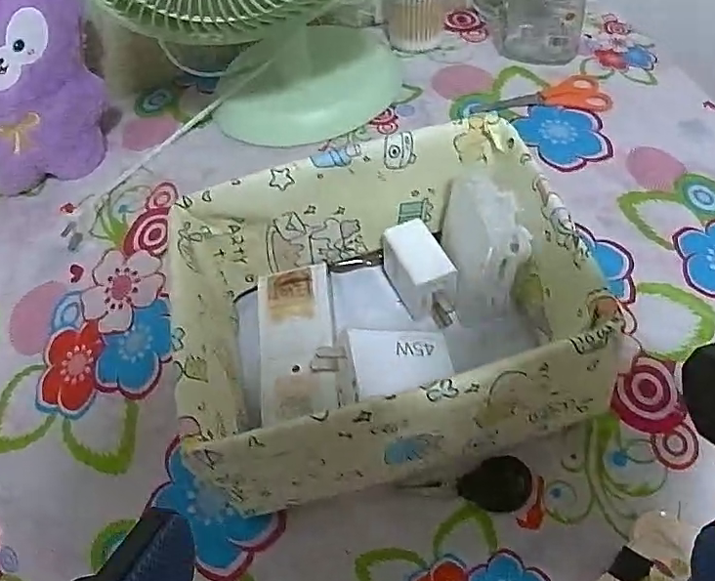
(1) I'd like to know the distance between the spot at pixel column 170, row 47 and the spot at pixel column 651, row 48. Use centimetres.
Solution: About 49.2 centimeters.
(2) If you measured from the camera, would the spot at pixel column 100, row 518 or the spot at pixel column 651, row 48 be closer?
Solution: The spot at pixel column 100, row 518.
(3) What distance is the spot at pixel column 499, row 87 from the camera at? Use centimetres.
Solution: 50.7 centimeters or so.
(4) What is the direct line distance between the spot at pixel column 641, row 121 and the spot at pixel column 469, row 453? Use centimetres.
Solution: roughly 34.3 centimeters
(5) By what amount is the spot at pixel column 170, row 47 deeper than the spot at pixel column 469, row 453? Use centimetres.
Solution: 25.6 centimeters more distance.
